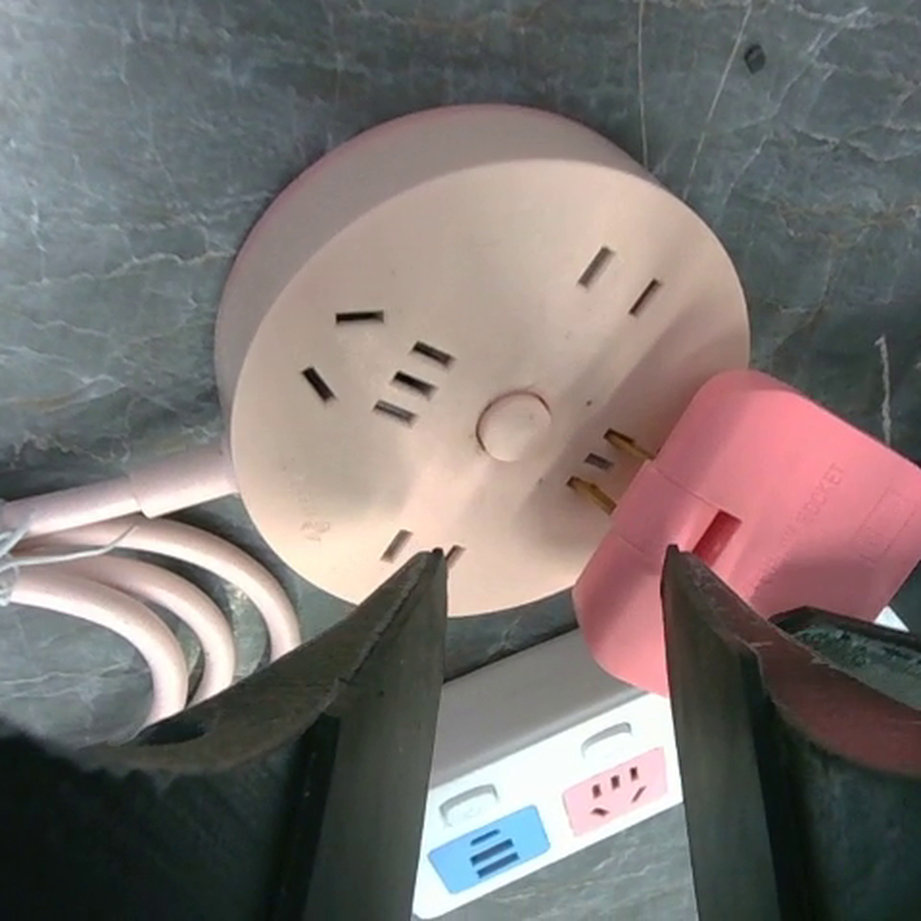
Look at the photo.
How far does the round pink socket hub sit to either side of the jaws (centimetres)?
1.4 centimeters to the left
how much further forward from fingertips to the round pink socket hub
In centimetres, please.
2.5 centimeters
how far sideways is the pink plug from the tool tip
In centimetres, please.
3.8 centimeters to the right
Would you say the white power strip is less than 5 centimeters from the gripper's fingertips? True or false?
false
